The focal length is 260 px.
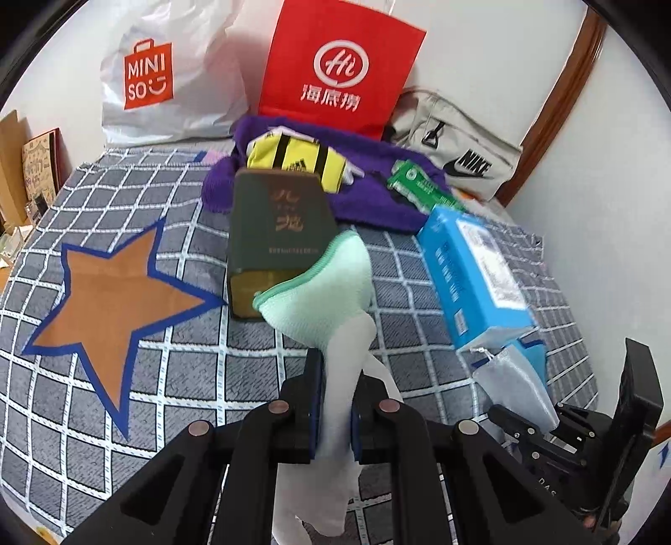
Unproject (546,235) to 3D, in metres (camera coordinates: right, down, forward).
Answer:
(0.609, -0.156, 0.525)

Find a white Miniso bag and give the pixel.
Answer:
(168, 76)

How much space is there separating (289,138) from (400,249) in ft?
0.60

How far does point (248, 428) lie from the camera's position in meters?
0.06

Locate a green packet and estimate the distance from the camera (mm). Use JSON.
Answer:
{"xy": [424, 189], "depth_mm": 343}

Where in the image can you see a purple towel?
(369, 197)

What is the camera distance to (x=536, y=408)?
146 mm

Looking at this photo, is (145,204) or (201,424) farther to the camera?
(145,204)

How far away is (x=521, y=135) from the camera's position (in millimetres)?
498

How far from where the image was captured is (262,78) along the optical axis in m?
0.32

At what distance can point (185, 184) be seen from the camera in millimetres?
249

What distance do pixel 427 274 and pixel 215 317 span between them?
22.3cm

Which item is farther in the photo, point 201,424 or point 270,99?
point 270,99

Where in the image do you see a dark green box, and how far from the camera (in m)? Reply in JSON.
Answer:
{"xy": [277, 235], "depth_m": 0.160}

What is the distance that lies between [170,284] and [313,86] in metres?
0.36

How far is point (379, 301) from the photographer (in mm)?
234

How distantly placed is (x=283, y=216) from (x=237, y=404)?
13.1 centimetres

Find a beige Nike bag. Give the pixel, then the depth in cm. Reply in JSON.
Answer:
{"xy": [457, 147], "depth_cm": 40.2}

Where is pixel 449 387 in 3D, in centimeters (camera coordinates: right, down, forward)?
(10.5, 8.6, 20.1)

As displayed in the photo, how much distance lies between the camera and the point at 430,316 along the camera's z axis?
24.3cm

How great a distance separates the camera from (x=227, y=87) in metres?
0.27

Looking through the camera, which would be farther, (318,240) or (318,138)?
(318,138)

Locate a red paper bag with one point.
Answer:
[340,67]
